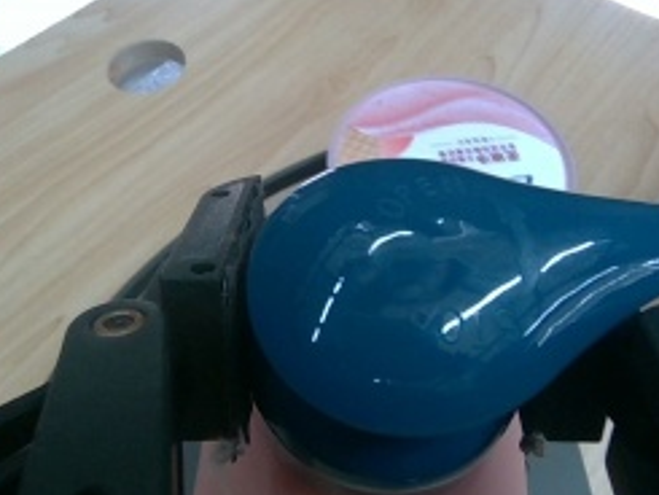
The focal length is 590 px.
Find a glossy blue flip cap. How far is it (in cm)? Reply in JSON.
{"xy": [442, 278], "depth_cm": 7.3}
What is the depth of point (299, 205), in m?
0.083
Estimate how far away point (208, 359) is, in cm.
7.6
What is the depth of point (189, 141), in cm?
33.6
